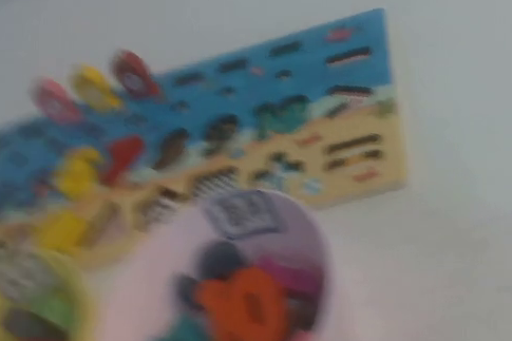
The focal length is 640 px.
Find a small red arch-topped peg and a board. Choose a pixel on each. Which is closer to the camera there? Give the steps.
Small red arch-topped peg: at (131, 71), depth ≈ 48.5 cm
Board: at (290, 113), depth ≈ 41.3 cm
Compare the depths: 41.3 < 48.5
Answer: board
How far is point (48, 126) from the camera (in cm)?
53.6
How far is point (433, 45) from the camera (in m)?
0.412
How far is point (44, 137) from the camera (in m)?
0.523
